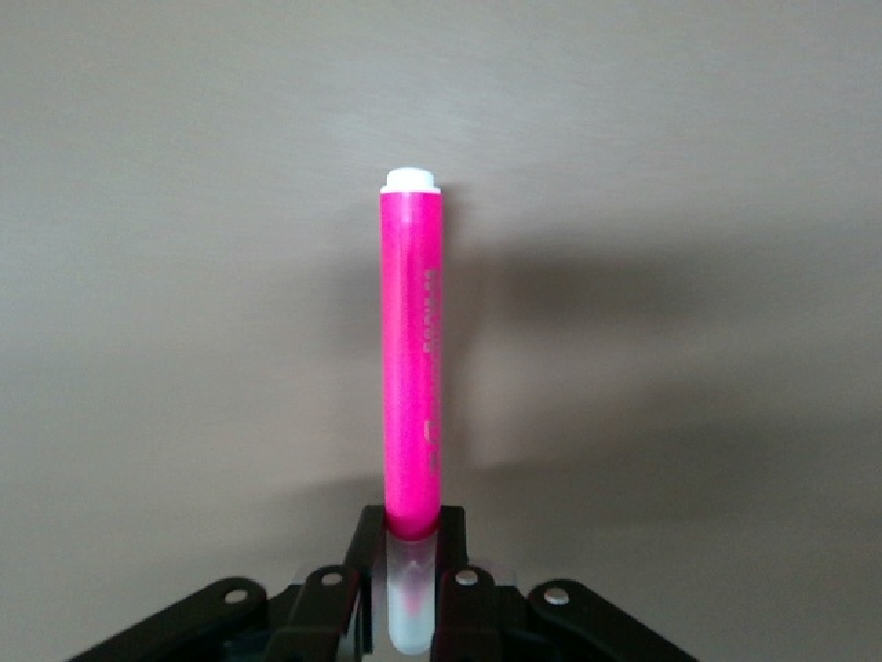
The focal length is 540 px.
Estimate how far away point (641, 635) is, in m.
0.098
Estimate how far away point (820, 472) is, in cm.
16.9
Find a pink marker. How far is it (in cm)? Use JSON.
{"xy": [411, 231], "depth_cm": 13.1}
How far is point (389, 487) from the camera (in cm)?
14.8
